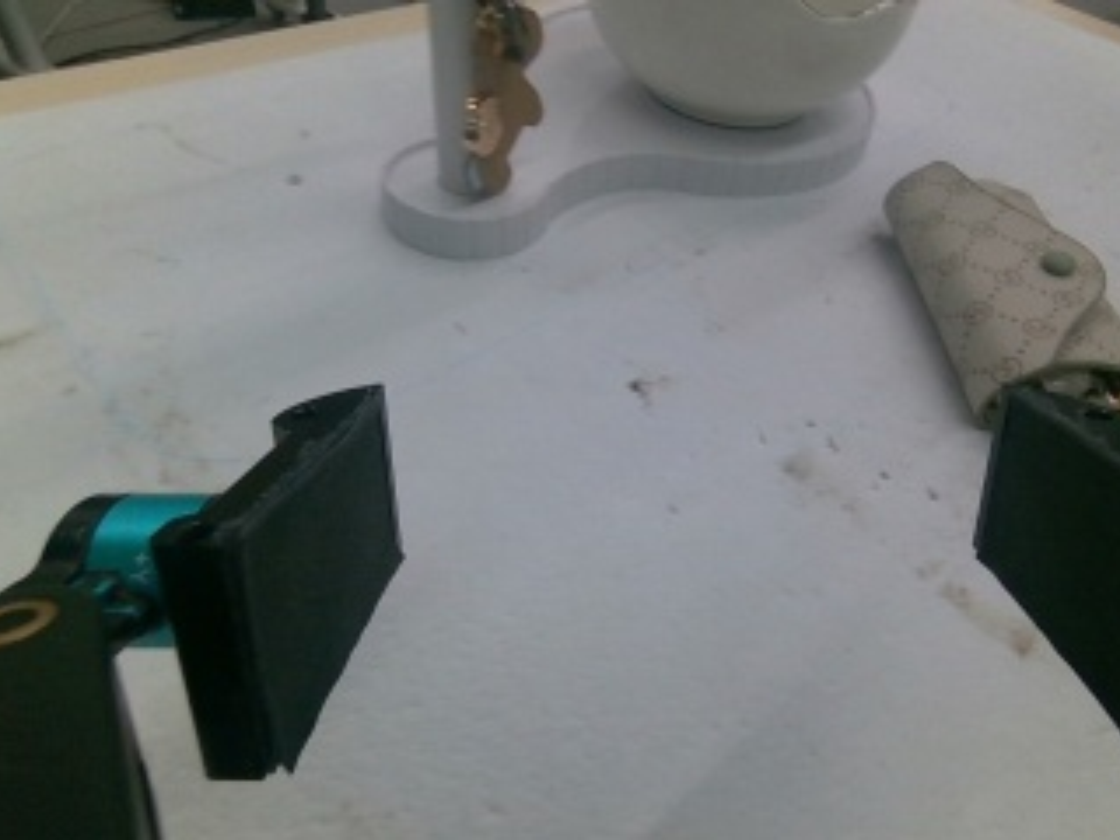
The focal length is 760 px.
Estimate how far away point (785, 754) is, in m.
0.156
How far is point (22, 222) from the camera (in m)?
0.241
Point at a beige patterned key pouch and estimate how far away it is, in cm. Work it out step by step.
Position in the image: (1009, 278)
Endpoints: (942, 341), (1098, 263)
Size in pixels = √((1098 − 942)² + (341 − 263)²) = 174 px
Actual size ≈ 5.5 cm
Distance = focal length × actual size ÷ size in pixels = 760 × 5.5 ÷ 174 = 24.0 cm
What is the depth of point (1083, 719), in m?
0.169
